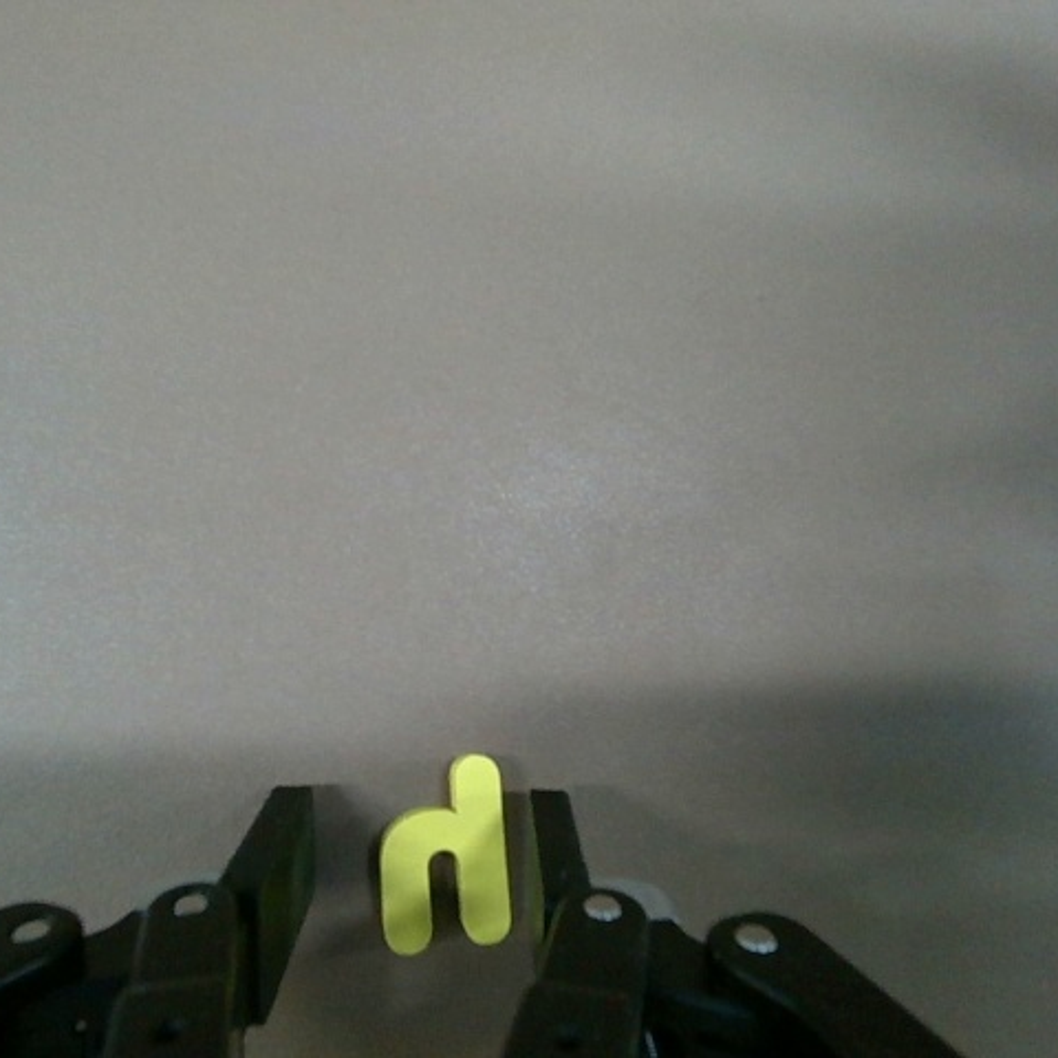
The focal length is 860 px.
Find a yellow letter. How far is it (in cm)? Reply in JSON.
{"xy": [468, 827], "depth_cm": 15.4}
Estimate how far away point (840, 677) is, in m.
0.177
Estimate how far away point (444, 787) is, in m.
0.163
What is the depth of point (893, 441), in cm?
18.7
